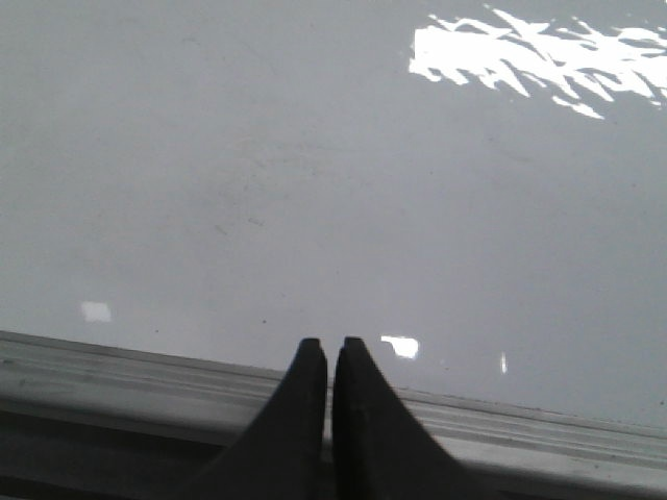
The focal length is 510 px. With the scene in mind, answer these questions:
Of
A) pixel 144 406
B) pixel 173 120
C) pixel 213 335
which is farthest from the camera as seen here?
pixel 173 120

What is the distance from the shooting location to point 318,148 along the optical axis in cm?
19.8

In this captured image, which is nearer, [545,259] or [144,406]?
[144,406]

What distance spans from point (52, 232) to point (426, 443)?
0.521 feet

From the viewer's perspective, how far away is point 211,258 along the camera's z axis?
0.607 feet

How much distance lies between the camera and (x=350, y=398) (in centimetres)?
8.7

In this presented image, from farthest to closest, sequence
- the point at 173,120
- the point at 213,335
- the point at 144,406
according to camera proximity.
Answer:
the point at 173,120 > the point at 213,335 > the point at 144,406

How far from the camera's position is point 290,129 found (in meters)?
0.200

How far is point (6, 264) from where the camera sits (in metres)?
0.178

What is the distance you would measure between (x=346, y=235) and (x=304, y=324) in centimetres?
3.6

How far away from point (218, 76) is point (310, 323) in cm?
10.2

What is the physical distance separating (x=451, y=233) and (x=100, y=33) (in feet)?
0.506

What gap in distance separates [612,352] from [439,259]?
6.5 centimetres

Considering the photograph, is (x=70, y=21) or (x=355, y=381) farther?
(x=70, y=21)

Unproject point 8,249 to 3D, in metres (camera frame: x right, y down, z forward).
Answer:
(-0.113, 0.007, 0.180)

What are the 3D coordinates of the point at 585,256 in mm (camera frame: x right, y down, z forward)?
(91, 10, 188)

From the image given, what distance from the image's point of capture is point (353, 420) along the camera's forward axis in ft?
0.268

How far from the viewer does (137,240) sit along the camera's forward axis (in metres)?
0.183

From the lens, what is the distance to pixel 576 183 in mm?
195

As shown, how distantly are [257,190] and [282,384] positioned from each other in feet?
0.369

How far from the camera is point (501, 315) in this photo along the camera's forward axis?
18.1cm

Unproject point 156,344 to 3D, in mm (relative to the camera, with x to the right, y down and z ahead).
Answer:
(-58, 38, 169)

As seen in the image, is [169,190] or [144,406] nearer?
[144,406]
